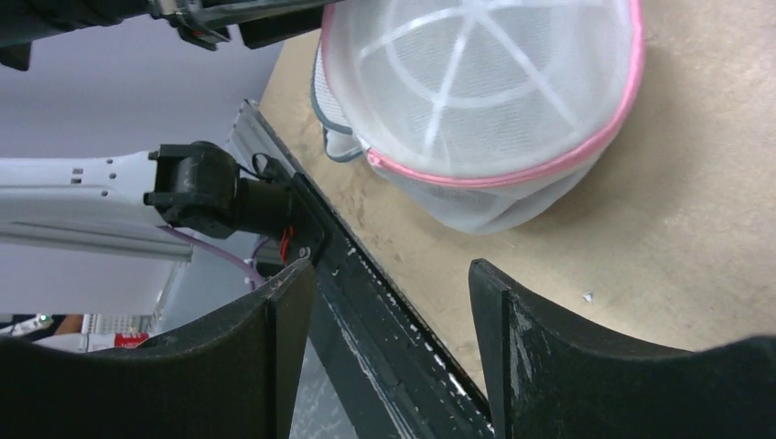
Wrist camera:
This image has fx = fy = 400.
**Question:** how far ahead along the gripper direction is the laundry bag near <483, 87>
**Answer:** approximately 78 millimeters

**Question:** Relative to the TCP, is the laundry bag near <483, 87> off to the right? Write 1 for yes and 0 for no.
**Answer:** 1

